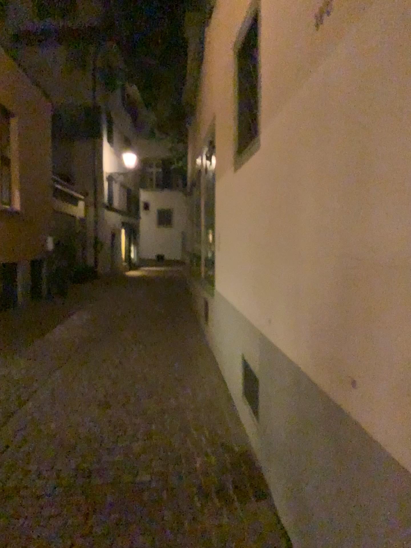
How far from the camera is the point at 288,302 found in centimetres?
234

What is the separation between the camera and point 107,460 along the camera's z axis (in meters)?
3.14

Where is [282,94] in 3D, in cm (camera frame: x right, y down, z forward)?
(41, -91, 242)

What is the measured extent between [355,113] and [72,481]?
263cm

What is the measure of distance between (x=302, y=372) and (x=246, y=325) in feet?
4.59

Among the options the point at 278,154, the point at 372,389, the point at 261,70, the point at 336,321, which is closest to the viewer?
the point at 372,389

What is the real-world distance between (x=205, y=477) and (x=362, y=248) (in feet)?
6.70

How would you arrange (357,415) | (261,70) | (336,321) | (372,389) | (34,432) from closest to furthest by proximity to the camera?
(372,389) → (357,415) → (336,321) → (261,70) → (34,432)

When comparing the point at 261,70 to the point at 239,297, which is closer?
the point at 261,70

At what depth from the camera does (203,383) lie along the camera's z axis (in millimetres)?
4809

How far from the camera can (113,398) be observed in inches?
173

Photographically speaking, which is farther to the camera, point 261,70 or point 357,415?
point 261,70

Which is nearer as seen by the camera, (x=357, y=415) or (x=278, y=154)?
(x=357, y=415)

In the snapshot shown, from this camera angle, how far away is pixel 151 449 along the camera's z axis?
3295 millimetres

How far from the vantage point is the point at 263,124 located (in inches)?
113

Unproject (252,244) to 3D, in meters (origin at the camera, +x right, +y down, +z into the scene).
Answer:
(0.34, -0.17, 3.25)

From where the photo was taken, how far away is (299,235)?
2162 mm

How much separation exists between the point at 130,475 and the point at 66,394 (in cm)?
183

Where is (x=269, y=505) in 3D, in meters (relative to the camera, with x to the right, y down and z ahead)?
(0.36, 1.33, 2.58)

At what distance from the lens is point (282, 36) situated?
2.40 meters

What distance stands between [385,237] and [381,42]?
56 cm

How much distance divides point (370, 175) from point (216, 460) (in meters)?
2.36

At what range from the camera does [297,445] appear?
7.03 feet
